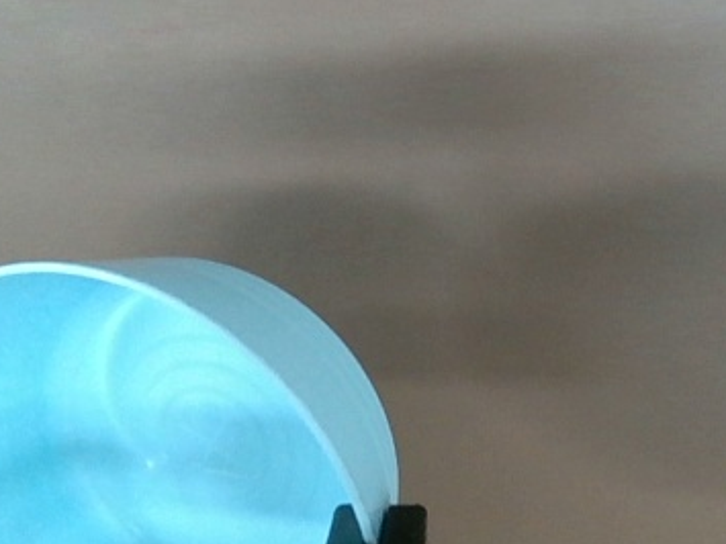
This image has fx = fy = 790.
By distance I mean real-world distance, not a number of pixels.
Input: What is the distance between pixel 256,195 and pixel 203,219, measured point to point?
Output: 2.7 cm
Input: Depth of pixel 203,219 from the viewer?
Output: 32.9 cm
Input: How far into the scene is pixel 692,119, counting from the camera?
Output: 25.1 cm
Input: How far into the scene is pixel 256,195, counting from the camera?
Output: 31.8 cm
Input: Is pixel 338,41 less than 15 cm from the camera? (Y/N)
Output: N
